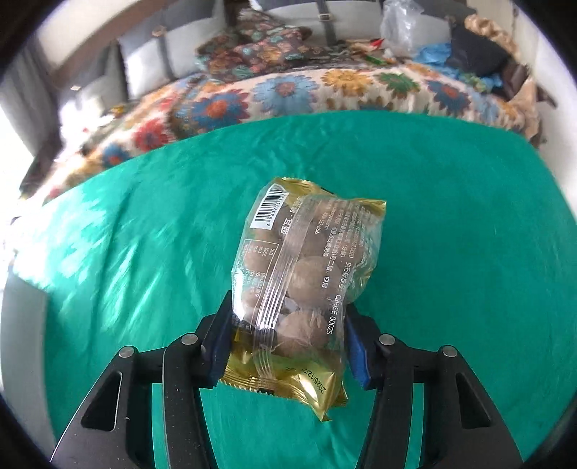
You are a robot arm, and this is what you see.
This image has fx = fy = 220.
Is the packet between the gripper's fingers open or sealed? It appears sealed.
Give me the range from the camera to the green cloth near (451,202). (Unit: meters) 0.16 m
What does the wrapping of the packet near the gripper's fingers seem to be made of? The wrapping seems to be made of thin, glossy plastic film.
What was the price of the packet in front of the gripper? The price of the packet cannot be determined from this photo.
Tell me the distance from the viewpoint to the flowered blanket near (289,90). (Unit: meters) 0.46 m
